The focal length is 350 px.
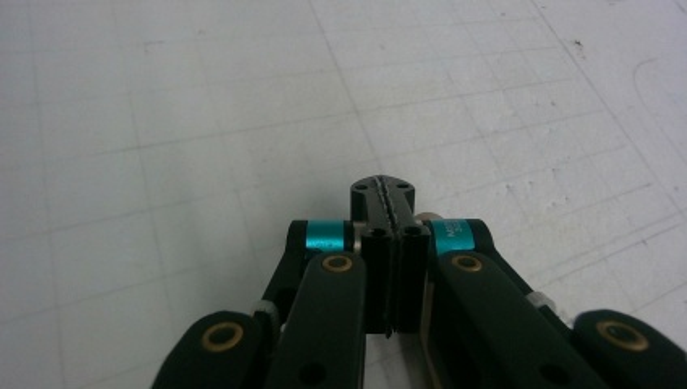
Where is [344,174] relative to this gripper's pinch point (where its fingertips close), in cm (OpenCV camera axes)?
(-0.8, -1.3, 0.5)

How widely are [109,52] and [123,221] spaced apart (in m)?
0.059

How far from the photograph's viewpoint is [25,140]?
0.097 m

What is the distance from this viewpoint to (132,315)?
0.087m

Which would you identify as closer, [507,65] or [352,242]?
[352,242]

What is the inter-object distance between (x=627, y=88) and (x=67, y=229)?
242 mm

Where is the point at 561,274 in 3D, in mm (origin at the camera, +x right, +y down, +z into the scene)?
(76, 28, 122)

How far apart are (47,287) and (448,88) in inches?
5.75

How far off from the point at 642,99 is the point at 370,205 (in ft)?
0.589

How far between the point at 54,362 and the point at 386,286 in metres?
0.077

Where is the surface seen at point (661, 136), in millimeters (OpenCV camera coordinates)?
(153, -27, 168)

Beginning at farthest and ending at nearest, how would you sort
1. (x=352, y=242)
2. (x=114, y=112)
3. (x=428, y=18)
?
1. (x=428, y=18)
2. (x=114, y=112)
3. (x=352, y=242)

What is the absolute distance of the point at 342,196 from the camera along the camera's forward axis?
0.373 ft

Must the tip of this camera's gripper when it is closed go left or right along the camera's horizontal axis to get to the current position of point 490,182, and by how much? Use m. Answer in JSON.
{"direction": "right", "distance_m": 0.046}

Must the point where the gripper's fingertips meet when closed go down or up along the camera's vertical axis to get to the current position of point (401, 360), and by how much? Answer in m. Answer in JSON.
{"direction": "down", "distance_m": 0.040}

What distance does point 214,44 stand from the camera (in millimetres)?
125

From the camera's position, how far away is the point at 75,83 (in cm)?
10.7

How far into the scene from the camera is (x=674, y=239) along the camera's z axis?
0.143 m

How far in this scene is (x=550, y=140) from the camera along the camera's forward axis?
0.148 metres

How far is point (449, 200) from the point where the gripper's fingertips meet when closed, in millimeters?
31

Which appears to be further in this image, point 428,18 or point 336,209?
point 428,18

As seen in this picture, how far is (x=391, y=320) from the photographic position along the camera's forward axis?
78mm

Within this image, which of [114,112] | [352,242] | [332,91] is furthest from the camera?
[332,91]

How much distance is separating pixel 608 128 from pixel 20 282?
220mm

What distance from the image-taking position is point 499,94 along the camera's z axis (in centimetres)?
15.1

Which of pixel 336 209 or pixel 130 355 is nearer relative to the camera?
pixel 130 355

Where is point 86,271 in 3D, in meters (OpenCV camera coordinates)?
(-0.065, 0.020, 0.088)
